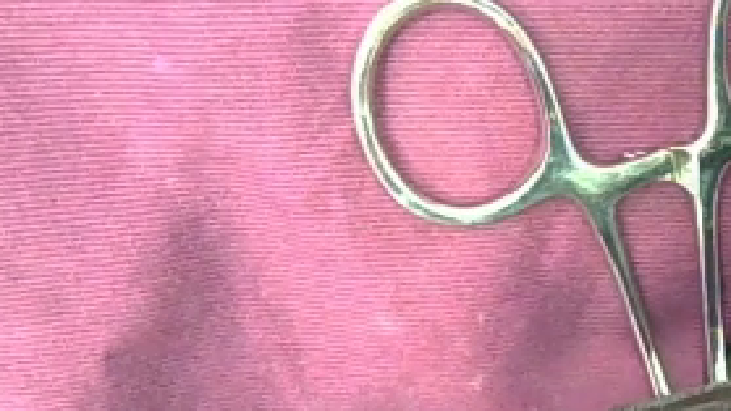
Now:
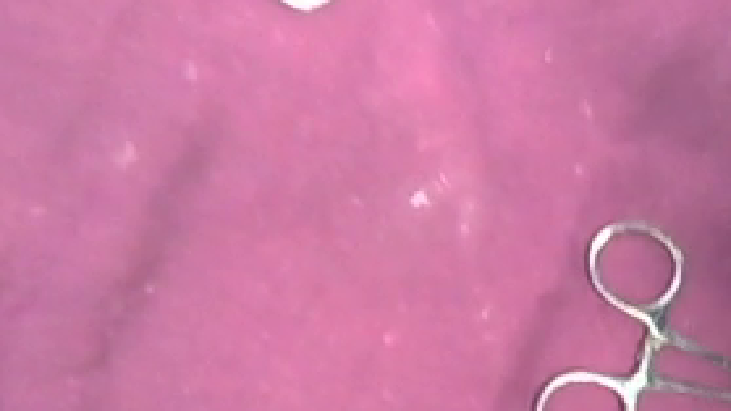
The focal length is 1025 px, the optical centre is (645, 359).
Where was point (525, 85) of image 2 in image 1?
out of view
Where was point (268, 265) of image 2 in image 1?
out of view
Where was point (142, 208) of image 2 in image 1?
out of view
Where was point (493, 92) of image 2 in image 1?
out of view
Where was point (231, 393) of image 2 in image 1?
out of view
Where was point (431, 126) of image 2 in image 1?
out of view
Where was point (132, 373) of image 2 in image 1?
out of view
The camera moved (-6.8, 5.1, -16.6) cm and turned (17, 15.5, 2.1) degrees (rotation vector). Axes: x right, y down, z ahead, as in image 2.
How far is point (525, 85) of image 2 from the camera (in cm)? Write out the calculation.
In image 1: out of view, so can't triangulate
Depth: about 25.9 cm
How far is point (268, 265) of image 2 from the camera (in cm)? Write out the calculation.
In image 1: out of view, so can't triangulate
Depth: about 24.1 cm
